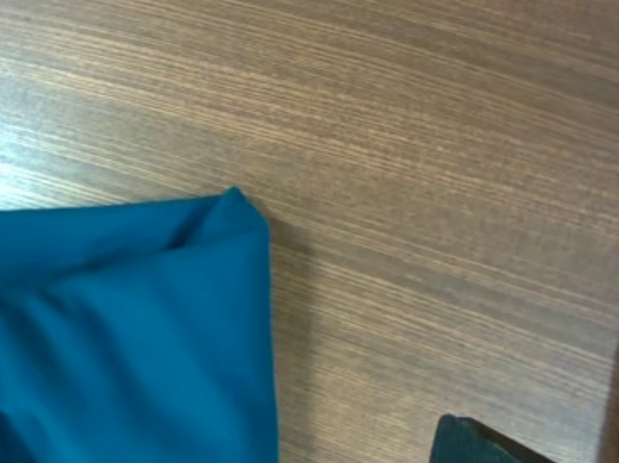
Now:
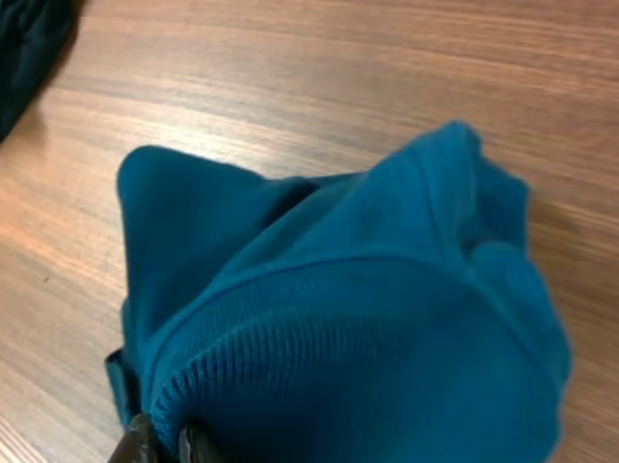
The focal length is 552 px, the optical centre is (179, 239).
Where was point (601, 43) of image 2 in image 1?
[200, 73]
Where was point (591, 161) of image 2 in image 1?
[196, 177]
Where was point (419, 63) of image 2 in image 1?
[64, 83]
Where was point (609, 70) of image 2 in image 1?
[207, 98]
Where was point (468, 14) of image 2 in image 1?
[103, 38]
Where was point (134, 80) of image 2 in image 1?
out of view
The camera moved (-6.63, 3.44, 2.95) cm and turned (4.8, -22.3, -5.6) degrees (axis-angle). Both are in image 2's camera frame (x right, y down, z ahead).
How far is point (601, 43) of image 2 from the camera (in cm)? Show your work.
Same point in image 1: (200, 73)
Lens distortion: small
With the camera's turn undone = (200, 73) rotated by (-4.8, 22.3, 5.6) degrees = (443, 123)
Shift in x = 443 - 601 = -158 px
Pixels from centre = 443 - 179 = 264 px
Depth = (focal length * move right - pixels from centre * move ahead) / shift = (552 * (-6.63) - 264 * 2.95) / (-158) = (-3659.76 - 778.8) / (-158) = -4438.56 / (-158) = 28.1 cm
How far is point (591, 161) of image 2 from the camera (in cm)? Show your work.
Same point in image 1: (196, 177)
Lens distortion: small
With the camera's turn undone = (196, 177) rotated by (-4.8, 22.3, 5.6) degrees = (429, 234)
Shift in x = 429 - 591 = -162 px
Pixels from centre = 429 - 179 = 250 px
Depth = (focal length * move right - pixels from centre * move ahead) / shift = (552 * (-6.63) - 250 * 2.95) / (-162) = (-3659.76 - 737.5) / (-162) = -4397.26 / (-162) = 27.1 cm
